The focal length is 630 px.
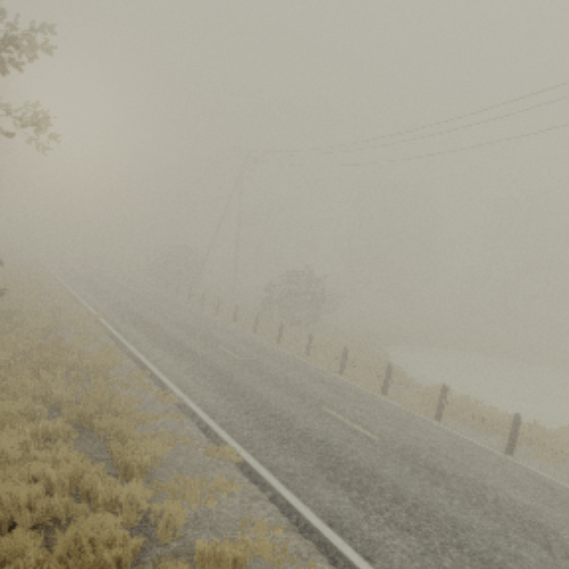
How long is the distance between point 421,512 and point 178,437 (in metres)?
4.41

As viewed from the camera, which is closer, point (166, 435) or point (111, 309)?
point (166, 435)

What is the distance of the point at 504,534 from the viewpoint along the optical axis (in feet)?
32.7

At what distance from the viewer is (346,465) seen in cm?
1166

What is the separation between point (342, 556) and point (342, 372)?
15.4 metres

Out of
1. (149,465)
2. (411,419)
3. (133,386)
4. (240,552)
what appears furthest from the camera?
(411,419)

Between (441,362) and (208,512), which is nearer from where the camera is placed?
(208,512)

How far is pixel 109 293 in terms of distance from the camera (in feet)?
109

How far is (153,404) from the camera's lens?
1371cm

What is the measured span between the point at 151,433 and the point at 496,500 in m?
6.10

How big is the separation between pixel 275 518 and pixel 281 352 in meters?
15.7

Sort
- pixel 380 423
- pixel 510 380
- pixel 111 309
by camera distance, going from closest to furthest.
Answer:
pixel 380 423, pixel 111 309, pixel 510 380

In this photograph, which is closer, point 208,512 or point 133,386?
point 208,512

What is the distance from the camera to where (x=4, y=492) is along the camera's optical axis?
676cm

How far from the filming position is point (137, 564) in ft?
22.4

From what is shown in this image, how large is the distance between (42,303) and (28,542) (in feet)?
68.8

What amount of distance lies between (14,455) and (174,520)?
8.45 ft

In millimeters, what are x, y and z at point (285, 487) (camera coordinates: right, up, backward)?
(-48, -3200, -10012)

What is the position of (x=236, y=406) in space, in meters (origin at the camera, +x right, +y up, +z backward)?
(-1.18, -2.79, -14.34)

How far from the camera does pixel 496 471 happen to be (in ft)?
45.2
